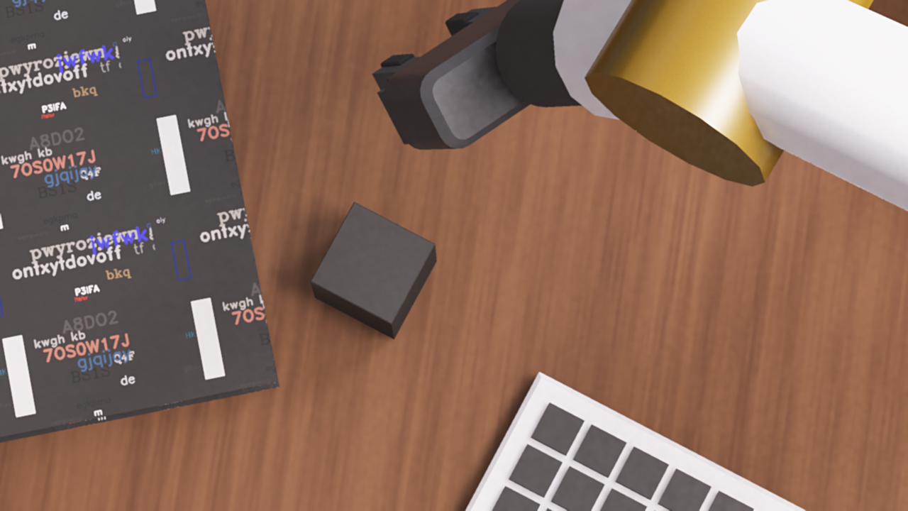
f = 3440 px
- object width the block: 0.04 meters
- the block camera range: 1.37 meters
